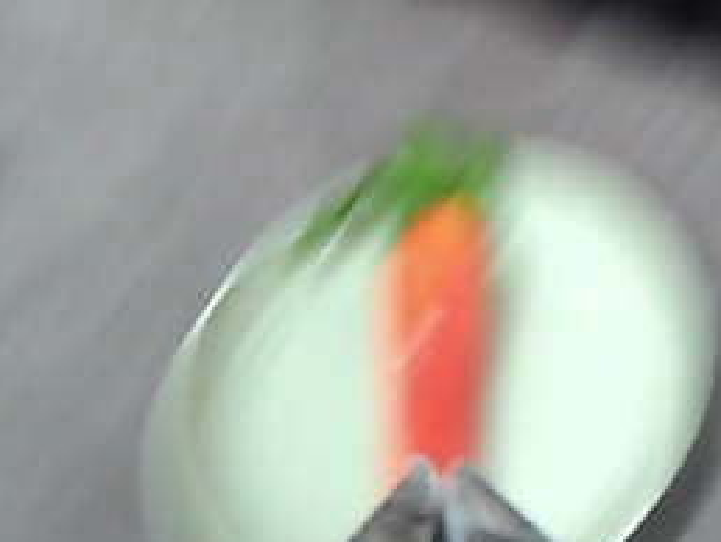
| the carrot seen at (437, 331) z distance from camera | 46.3 centimetres |
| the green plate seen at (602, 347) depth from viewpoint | 47.5 centimetres |
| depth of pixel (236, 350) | 52.0 centimetres |
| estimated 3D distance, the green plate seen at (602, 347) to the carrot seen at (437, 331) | 6.5 centimetres |
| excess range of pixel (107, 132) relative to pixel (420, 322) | 15.6 centimetres |
